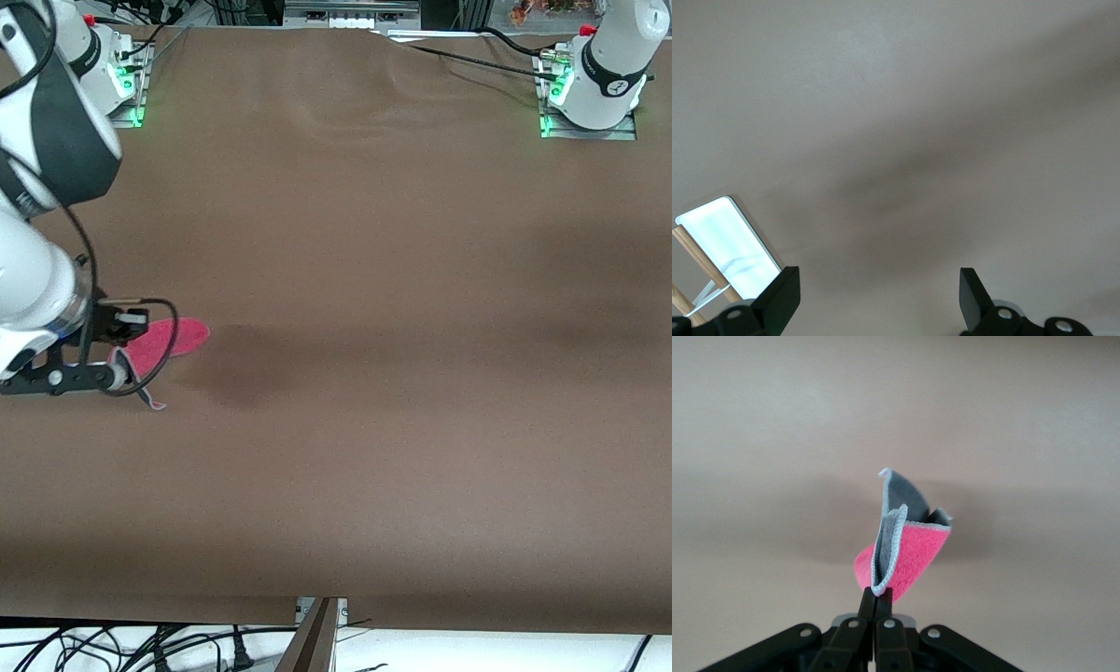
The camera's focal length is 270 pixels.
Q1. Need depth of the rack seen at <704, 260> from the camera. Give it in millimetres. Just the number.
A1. 403

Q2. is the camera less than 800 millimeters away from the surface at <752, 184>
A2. Yep.

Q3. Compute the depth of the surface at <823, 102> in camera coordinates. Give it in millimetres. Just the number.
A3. 447

